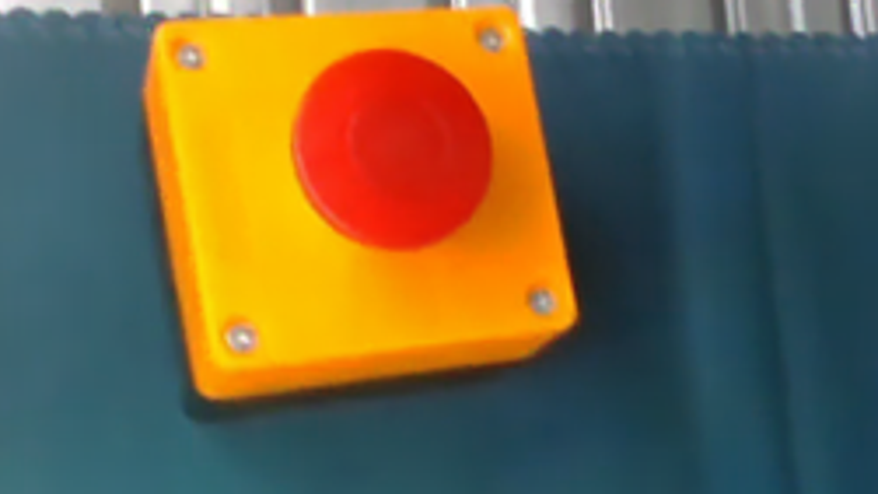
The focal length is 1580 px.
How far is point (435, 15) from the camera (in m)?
0.34
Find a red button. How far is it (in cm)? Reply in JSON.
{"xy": [390, 134], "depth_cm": 30.5}
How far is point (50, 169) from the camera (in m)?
0.37
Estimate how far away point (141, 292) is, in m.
0.37
